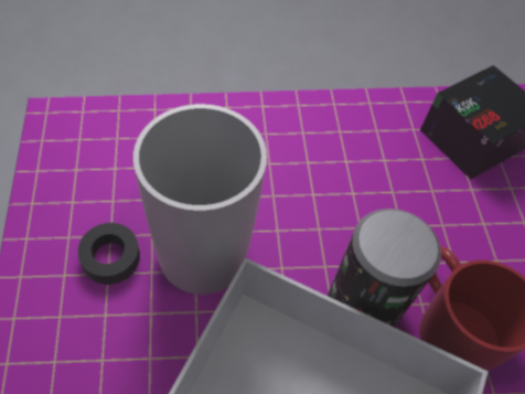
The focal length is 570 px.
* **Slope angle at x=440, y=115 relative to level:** 90 deg
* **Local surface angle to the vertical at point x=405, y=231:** 90 deg
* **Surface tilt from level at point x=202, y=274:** 87 deg
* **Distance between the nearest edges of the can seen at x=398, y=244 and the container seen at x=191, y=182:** 76 mm
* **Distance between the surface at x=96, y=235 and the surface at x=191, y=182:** 107 mm
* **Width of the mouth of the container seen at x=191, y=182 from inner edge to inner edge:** 92 mm
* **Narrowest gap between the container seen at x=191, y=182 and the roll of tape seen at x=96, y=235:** 17 mm
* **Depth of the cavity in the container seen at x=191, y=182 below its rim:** 156 mm
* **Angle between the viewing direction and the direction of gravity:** 34 deg
